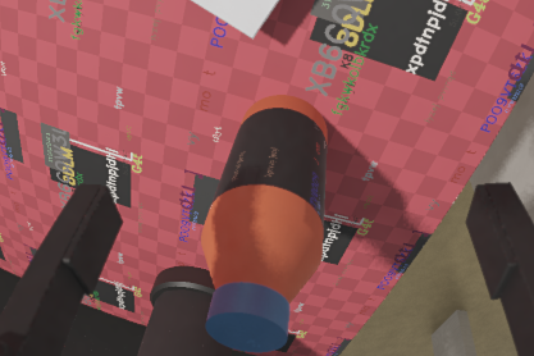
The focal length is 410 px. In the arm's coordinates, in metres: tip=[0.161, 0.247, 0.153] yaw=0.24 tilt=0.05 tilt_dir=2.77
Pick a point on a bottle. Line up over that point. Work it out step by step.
Bottle: at (267, 223)
Going straight down, the gripper lands at: (312, 43)
Error right in the picture: about -0.013 m
Error up in the picture: about -0.035 m
Picture right, in the arm's axes = (cos(yaw), sin(yaw)) = (cos(0.24), sin(0.24)) = (0.971, 0.238)
Picture up, in the arm's axes = (-sin(yaw), cos(yaw)) = (-0.238, 0.971)
Move = error right * picture right + error up * picture up = -0.013 * (0.971, 0.238) + (-0.035) * (-0.238, 0.971) = (-0.004, -0.037) m
New position = tip + move = (0.161, 0.247) + (-0.004, -0.037) = (0.157, 0.210) m
Distance to move = sqrt((-0.004)^2 + (-0.037)^2) = 0.037 m
Lined up before the move (within 0.02 m)? 0.037 >= 0.02, so no
